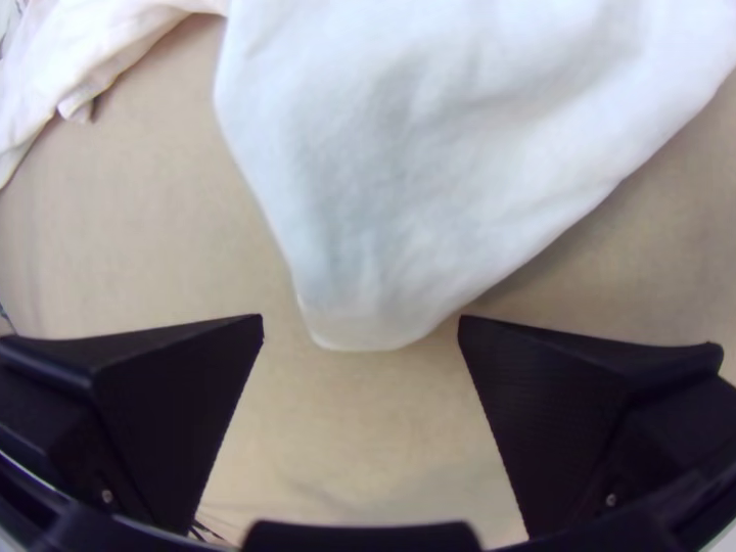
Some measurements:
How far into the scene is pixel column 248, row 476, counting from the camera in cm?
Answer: 20.0 cm
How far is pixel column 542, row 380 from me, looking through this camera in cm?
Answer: 6.8 cm
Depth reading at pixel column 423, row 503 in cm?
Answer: 17.0 cm
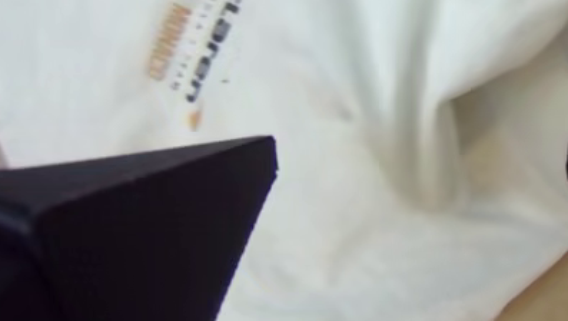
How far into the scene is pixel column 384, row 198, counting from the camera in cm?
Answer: 16.9 cm
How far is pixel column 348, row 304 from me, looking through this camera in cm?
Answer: 17.4 cm
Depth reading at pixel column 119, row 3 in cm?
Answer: 24.0 cm
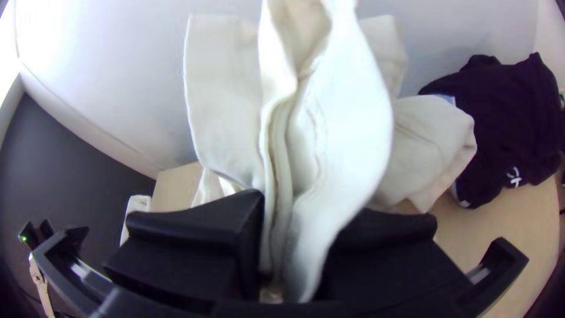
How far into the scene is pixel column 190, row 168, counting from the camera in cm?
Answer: 63.0 cm
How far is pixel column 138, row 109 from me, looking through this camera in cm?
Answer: 62.0 cm
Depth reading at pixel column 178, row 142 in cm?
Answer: 80.4 cm
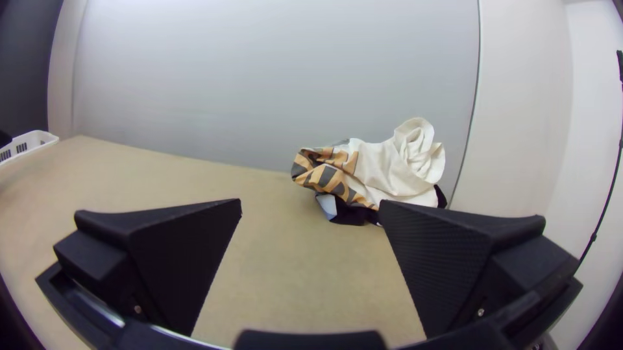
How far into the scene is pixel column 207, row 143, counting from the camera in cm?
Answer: 67.6 cm
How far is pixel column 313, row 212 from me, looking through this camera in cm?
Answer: 39.3 cm
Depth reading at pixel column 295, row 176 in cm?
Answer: 36.9 cm
